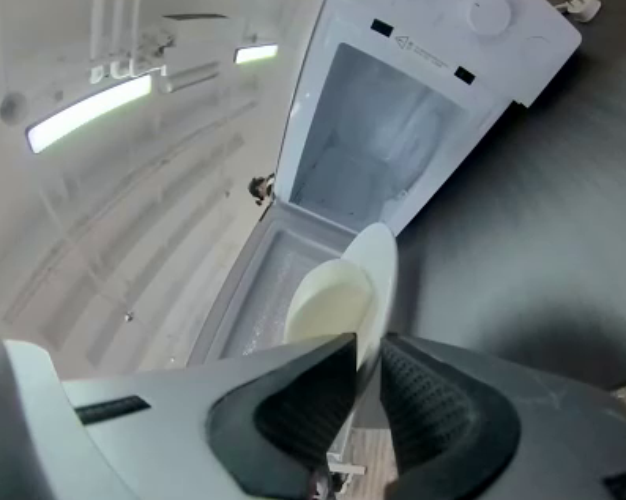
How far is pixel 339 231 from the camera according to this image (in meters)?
0.447

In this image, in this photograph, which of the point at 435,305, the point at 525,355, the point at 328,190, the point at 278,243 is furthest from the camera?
the point at 328,190

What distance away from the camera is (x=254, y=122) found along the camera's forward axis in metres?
4.967

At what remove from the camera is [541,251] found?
0.403 ft

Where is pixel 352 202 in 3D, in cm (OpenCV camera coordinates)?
(8.3, -10.1, 49.3)

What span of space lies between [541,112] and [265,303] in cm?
44.4

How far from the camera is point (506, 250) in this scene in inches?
6.33

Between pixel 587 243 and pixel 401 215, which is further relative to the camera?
pixel 401 215

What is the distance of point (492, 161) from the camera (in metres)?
0.217

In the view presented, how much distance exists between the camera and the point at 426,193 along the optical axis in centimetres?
32.7

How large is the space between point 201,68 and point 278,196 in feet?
9.593

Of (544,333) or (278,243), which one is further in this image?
(278,243)

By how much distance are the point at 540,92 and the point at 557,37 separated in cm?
5.9

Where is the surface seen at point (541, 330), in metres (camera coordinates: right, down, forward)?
(0.140, 0.058, 0.105)

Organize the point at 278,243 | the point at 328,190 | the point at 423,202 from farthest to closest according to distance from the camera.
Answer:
the point at 328,190, the point at 278,243, the point at 423,202

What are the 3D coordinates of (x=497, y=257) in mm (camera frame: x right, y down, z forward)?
(162, 12, 171)

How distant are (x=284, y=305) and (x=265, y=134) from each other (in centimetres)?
559.2

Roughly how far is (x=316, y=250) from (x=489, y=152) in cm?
31.8

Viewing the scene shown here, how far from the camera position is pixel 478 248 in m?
0.202

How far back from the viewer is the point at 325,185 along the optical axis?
1.621 feet

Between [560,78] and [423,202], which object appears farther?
[423,202]

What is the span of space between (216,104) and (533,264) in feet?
16.163

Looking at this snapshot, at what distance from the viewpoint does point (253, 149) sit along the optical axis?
5405mm
